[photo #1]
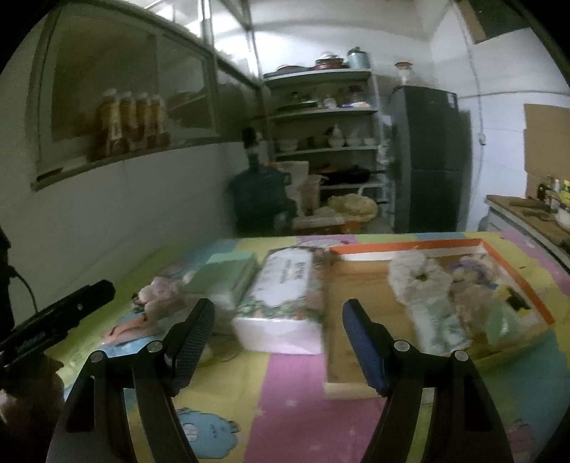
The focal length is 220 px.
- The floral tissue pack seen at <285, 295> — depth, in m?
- ~0.207 m.
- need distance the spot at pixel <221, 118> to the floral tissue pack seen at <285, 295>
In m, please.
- ~1.254 m.
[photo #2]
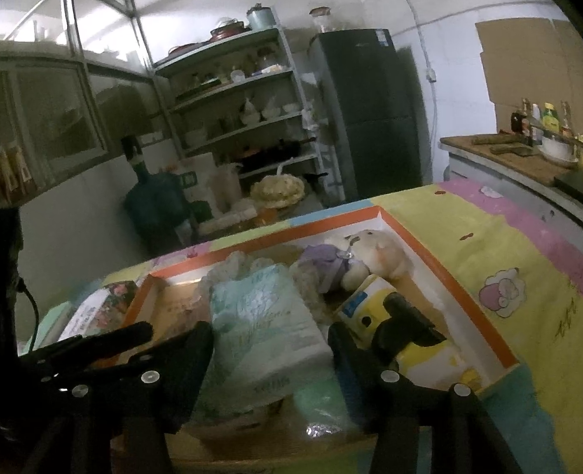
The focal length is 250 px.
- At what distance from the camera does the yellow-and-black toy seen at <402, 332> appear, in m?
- ~0.131 m.
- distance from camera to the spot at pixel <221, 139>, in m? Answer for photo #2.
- ~1.754 m.
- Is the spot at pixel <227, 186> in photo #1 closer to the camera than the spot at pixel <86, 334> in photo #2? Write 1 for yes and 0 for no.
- 0
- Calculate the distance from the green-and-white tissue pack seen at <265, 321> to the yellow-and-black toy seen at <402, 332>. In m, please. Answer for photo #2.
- ~0.080 m.
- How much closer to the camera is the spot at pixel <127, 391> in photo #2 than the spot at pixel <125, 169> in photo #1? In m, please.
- 0.367 m.
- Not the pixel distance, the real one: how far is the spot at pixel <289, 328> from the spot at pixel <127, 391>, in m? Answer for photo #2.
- ~0.075 m.
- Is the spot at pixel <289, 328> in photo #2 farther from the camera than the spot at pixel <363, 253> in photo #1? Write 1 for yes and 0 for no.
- 0
